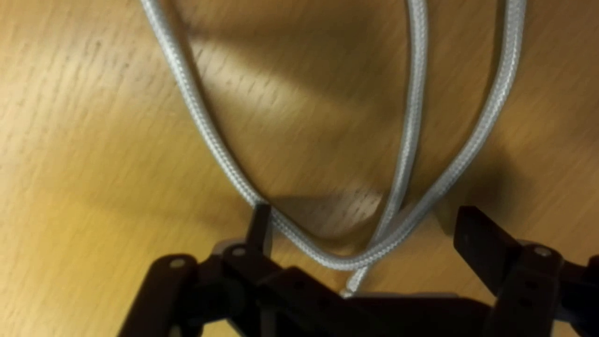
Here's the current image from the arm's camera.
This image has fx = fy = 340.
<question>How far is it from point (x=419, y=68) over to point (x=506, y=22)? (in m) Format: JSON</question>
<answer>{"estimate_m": 0.036}</answer>
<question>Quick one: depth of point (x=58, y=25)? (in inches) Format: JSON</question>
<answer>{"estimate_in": 5.2}</answer>
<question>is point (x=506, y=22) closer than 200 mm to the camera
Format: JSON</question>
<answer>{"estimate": true}</answer>
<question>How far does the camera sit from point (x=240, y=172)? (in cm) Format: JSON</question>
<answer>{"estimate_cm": 15.0}</answer>
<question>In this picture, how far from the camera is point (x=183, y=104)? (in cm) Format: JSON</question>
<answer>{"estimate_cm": 14.2}</answer>
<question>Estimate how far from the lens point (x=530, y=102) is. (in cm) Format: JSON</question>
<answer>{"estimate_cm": 14.3}</answer>
